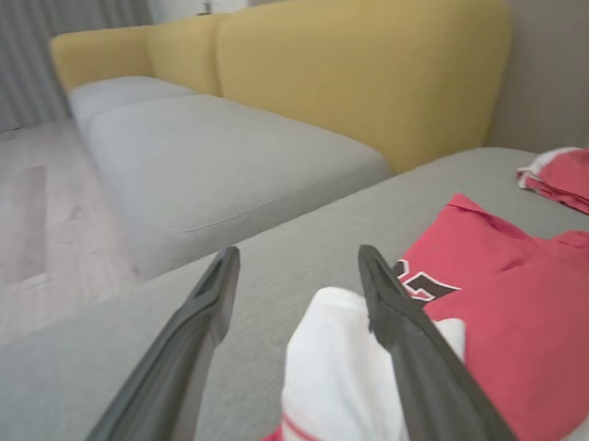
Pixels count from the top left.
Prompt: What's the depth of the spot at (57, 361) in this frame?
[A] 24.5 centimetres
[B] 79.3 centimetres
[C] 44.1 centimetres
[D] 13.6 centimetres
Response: [A] 24.5 centimetres

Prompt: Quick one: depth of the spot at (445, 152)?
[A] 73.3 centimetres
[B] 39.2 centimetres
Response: [A] 73.3 centimetres

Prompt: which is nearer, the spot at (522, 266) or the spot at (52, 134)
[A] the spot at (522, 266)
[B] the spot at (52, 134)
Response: [A] the spot at (522, 266)

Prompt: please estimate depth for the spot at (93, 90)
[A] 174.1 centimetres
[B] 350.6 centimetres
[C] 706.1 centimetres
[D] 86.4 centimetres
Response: [A] 174.1 centimetres

